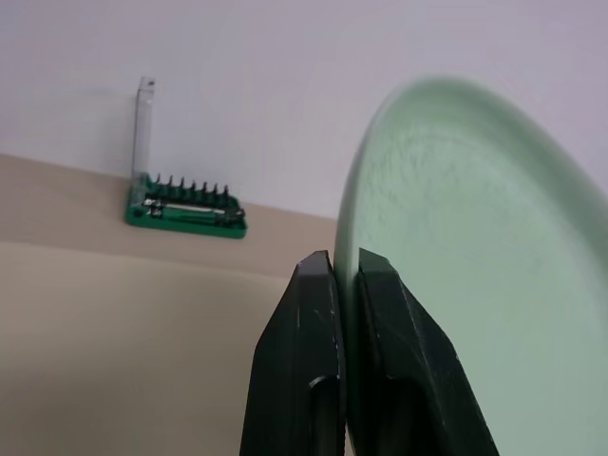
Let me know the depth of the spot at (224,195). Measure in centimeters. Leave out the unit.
56.5
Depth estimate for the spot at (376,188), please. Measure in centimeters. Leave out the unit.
12.5
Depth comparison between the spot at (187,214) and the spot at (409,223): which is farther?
spot at (187,214)
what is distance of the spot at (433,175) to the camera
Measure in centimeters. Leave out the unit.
14.9
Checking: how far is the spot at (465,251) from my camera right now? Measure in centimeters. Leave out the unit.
15.0
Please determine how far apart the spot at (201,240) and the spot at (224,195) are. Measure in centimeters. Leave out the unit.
10.1
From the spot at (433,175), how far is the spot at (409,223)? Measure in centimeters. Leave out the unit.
2.9
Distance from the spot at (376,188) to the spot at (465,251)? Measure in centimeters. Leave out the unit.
5.3
